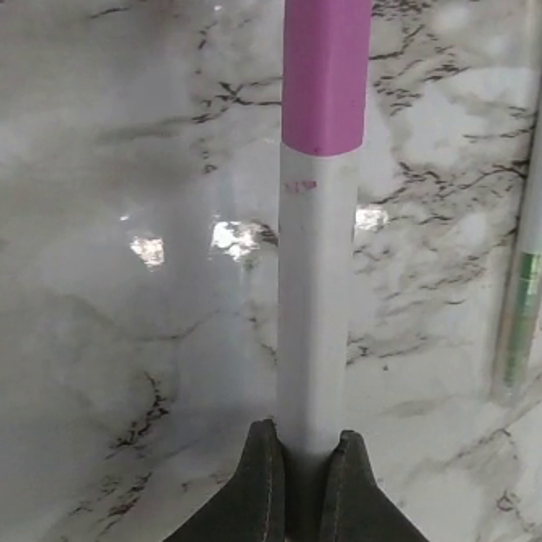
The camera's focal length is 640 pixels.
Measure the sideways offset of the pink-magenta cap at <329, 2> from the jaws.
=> 0.4 cm to the right.
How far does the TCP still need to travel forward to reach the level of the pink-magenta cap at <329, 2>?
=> 0.6 cm.
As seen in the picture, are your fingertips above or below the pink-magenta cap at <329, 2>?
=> Below.
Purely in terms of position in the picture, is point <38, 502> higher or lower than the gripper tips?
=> Lower.
